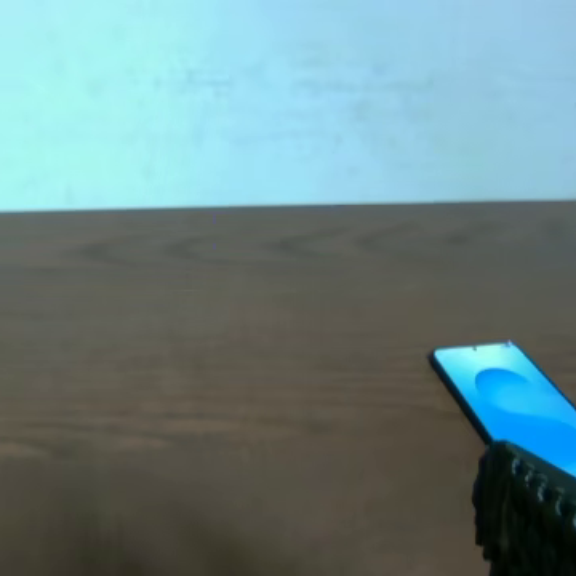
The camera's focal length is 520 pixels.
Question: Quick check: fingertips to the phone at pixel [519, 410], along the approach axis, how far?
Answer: Depth-wise, along the approach, the phone at pixel [519, 410] lies in front of the fingers by 20.8 centimetres.

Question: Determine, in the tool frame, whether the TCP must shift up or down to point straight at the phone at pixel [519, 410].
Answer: To aim directly at the phone at pixel [519, 410], the end effector must shift, in its own frame, down.

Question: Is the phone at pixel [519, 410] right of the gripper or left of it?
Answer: With respect to the fingers, the phone at pixel [519, 410] is located on the right.

